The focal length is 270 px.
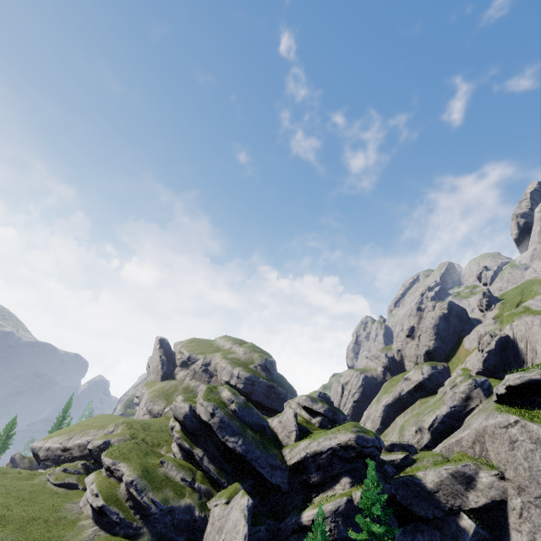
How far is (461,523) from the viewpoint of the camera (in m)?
29.2

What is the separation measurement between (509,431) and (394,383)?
135ft

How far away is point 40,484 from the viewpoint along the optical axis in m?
33.4

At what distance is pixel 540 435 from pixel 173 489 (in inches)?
1542

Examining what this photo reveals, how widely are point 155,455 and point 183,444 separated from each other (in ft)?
12.8

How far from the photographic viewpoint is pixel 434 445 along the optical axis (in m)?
41.8

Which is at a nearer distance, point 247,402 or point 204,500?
point 204,500

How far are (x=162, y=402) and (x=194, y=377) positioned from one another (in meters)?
9.01

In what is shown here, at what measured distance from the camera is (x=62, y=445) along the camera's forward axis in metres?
42.9

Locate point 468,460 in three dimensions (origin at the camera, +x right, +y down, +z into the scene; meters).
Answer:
(24.41, 23.37, 33.31)

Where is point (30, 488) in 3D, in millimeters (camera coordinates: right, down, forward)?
(-28253, 25662, 31891)

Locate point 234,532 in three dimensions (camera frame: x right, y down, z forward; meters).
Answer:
(-3.27, 23.89, 24.62)

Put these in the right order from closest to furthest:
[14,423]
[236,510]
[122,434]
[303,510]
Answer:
[236,510]
[303,510]
[122,434]
[14,423]

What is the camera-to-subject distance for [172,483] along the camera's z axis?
102 feet

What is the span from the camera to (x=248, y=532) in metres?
26.1

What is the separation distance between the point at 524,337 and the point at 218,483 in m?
60.9

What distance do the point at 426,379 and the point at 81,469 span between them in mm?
67852

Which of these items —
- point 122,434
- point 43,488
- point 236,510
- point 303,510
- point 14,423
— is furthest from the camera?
point 14,423

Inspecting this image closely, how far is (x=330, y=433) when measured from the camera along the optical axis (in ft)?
110

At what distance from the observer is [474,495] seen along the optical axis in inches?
1175

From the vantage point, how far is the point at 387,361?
75.9 meters

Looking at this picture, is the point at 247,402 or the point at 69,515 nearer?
the point at 69,515
